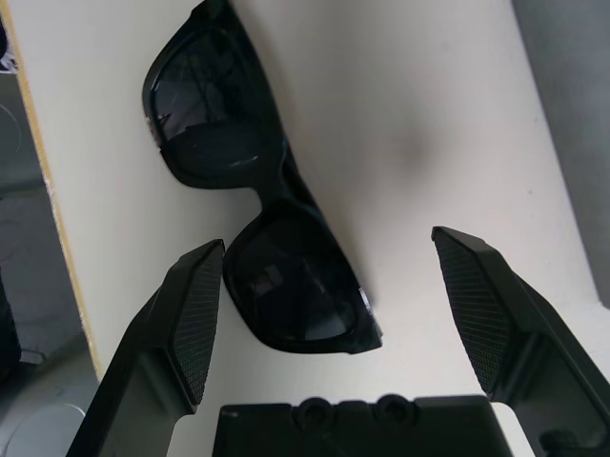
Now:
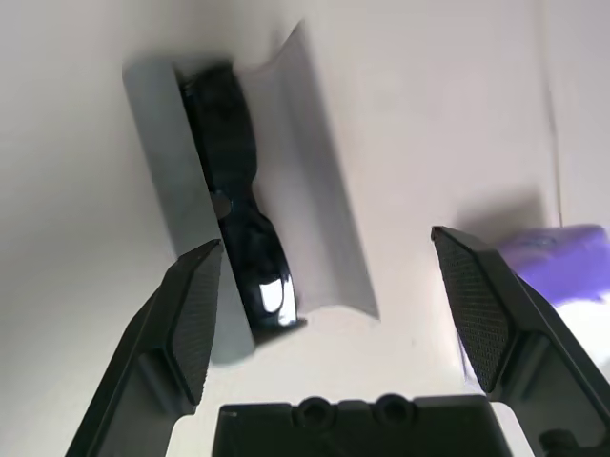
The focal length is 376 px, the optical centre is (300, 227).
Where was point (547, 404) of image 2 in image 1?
on the gripper
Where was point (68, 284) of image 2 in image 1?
hidden
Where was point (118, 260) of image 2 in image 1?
[494, 216]
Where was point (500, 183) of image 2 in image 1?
out of view
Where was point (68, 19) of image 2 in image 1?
out of view
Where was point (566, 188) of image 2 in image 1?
out of view
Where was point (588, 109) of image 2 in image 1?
out of view
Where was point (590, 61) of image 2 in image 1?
out of view
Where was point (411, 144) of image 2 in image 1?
out of view
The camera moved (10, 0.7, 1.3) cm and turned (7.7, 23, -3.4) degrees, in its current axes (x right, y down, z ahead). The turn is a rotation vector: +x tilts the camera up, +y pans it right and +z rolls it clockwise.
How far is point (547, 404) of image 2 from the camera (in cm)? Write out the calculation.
Match in image 1: it moves with the camera, so can't triangulate
Depth by eye ≈ 7.5 cm
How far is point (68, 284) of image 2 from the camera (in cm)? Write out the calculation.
Match in image 1: hidden, so can't triangulate
Depth by eye ≈ 16.6 cm
